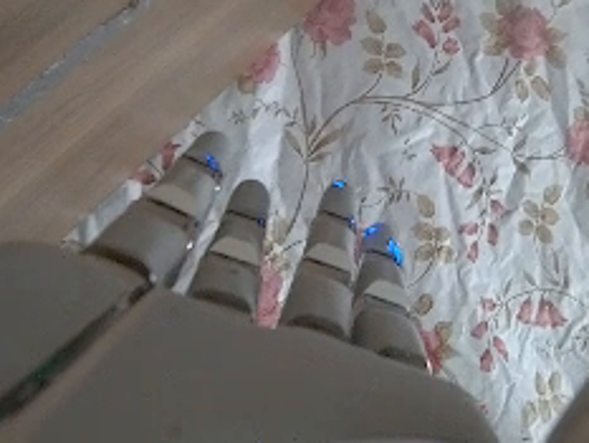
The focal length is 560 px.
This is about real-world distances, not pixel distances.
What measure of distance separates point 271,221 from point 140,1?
0.973 feet

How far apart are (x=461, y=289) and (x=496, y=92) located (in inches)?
7.71

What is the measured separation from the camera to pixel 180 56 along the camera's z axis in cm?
39.0

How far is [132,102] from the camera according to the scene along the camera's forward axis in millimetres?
393

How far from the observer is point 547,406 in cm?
55.9

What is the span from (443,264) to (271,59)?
255mm

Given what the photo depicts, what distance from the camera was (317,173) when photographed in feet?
1.84

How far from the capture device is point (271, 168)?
1.839 ft

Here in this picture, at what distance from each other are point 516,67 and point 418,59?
10.8 centimetres

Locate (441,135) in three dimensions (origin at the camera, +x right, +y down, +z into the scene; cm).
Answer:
(15.4, -8.2, 55.9)

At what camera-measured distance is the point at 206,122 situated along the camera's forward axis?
1.803 ft

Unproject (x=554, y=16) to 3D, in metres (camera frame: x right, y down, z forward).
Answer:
(0.284, -0.206, 0.562)

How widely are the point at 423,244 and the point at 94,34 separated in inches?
14.47

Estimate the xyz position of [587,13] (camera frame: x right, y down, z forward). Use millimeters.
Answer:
(324, -212, 565)

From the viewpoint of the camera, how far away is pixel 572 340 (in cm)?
56.7

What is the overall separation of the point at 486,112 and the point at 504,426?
298 millimetres

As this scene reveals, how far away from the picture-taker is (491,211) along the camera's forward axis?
56.3cm

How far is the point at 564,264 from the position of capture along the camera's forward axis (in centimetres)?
56.6
